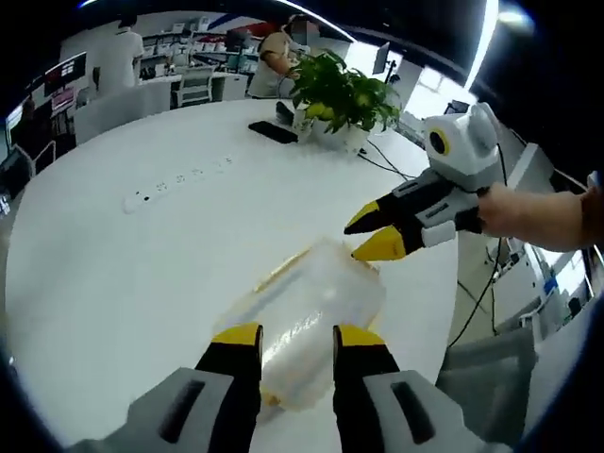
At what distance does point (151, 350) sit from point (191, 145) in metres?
0.477

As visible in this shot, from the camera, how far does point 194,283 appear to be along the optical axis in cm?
22.3

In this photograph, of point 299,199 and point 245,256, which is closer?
point 245,256

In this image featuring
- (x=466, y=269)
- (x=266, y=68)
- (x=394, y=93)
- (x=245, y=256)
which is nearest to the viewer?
(x=245, y=256)

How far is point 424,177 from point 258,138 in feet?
1.640

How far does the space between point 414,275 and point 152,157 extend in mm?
650

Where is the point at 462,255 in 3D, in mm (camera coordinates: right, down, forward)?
(2166, 283, 1977)

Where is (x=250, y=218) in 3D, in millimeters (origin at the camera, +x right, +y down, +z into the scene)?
(-80, -25, 322)

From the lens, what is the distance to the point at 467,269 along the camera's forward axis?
5.951 ft

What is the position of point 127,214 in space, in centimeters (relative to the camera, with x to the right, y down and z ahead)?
(-29.8, -3.3, 25.0)

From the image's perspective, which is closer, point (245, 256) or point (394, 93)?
point (245, 256)

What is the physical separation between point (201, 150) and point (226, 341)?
0.482 metres

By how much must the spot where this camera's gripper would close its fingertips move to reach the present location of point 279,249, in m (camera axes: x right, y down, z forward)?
(-0.027, -0.027, 0.173)

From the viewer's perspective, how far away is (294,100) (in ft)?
1.940

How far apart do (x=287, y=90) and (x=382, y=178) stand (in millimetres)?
1038

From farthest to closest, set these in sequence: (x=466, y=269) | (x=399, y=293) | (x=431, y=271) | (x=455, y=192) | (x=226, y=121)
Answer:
(x=466, y=269) → (x=226, y=121) → (x=431, y=271) → (x=399, y=293) → (x=455, y=192)

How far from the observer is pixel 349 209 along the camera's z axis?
1.354 ft

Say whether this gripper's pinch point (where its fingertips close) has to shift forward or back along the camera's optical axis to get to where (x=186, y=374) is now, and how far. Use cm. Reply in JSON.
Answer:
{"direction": "back", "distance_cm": 7.8}

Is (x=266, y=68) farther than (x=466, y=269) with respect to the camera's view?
No

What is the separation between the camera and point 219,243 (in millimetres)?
273

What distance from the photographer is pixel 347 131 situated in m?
0.558

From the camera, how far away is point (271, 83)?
1.090 metres

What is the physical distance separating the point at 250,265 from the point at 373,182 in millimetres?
439

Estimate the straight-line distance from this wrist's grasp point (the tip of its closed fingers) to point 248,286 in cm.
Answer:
13.6

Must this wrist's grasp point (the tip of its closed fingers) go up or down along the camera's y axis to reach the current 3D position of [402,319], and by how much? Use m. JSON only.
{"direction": "down", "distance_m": 0.086}

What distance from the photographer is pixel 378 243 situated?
0.537ft

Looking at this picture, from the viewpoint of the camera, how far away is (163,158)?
375 millimetres
